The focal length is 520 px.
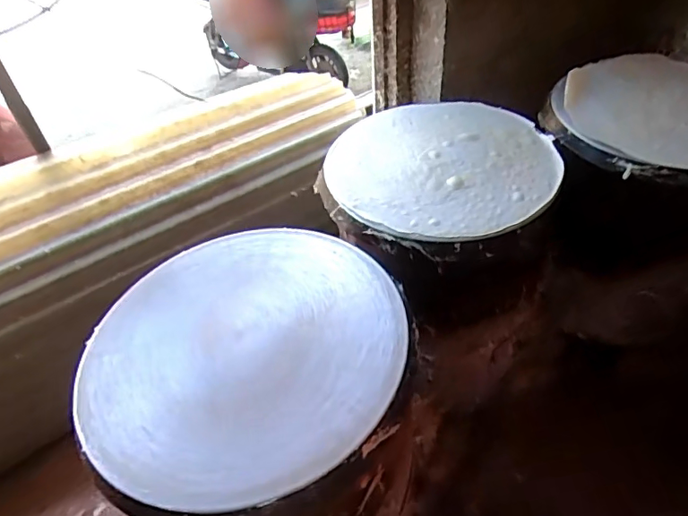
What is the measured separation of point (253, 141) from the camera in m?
1.423

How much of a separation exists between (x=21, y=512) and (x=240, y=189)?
1.014 m

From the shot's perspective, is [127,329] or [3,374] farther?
[3,374]

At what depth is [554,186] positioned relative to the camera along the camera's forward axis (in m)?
0.774

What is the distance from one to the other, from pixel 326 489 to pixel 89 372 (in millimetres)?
313

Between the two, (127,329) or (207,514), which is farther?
(127,329)

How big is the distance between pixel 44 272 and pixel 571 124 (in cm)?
118.6

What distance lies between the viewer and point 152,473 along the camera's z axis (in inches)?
20.11

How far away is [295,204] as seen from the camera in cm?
147.3

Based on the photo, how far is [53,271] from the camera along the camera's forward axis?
125.0 centimetres

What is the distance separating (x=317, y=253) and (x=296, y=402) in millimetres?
223

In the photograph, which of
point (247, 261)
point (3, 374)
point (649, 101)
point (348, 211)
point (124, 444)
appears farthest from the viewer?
point (3, 374)

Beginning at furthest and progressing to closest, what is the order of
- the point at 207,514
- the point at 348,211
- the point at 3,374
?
the point at 3,374 → the point at 348,211 → the point at 207,514

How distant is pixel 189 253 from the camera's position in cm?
73.9

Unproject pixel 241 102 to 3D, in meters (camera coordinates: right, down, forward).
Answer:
(-0.281, -0.431, 1.431)

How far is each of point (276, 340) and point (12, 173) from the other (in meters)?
1.007

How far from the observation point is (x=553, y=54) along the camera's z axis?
127.9cm

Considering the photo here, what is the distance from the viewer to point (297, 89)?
4.950ft

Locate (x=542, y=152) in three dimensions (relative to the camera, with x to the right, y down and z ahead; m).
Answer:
(0.327, -0.173, 0.827)

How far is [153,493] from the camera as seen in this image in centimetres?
50.0

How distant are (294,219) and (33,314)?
2.214 ft

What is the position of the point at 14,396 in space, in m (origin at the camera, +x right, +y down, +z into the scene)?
(-0.816, 0.343, 1.339)

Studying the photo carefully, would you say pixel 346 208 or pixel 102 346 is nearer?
pixel 102 346
